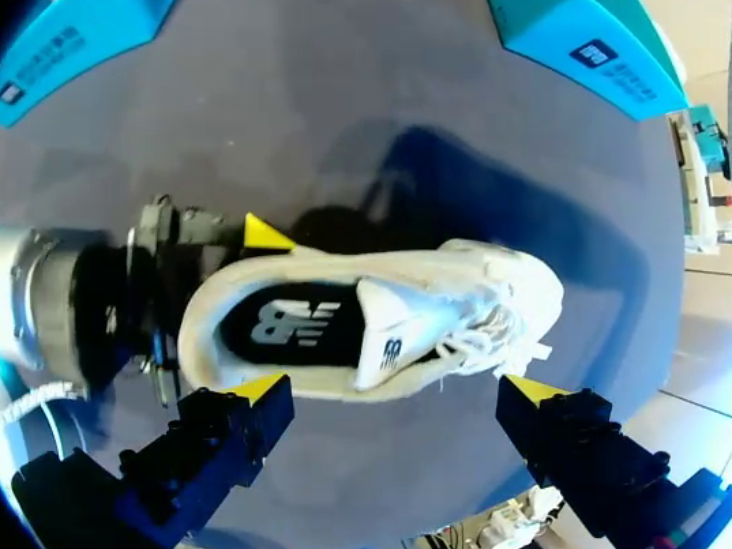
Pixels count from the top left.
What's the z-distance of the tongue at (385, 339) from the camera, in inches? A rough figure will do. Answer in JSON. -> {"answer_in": 5}
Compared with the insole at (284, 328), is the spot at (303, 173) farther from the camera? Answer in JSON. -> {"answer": true}
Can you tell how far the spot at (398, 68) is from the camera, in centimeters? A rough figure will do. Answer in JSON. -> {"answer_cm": 22}
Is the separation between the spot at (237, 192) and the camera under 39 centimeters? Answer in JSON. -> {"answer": true}
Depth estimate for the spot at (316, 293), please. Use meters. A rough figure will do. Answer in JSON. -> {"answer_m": 0.19}
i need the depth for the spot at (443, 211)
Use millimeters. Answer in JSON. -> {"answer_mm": 240}
